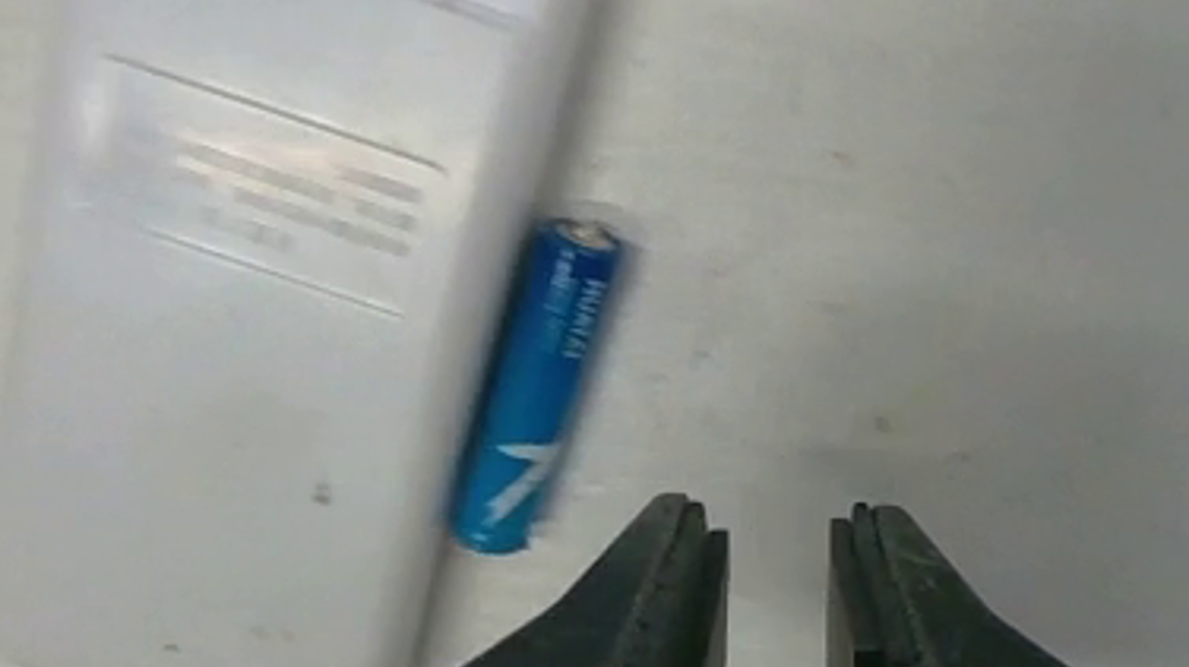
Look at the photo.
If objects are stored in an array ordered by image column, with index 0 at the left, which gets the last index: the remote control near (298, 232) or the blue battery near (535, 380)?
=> the blue battery
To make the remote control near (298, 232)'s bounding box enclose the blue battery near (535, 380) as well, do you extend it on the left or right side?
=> right
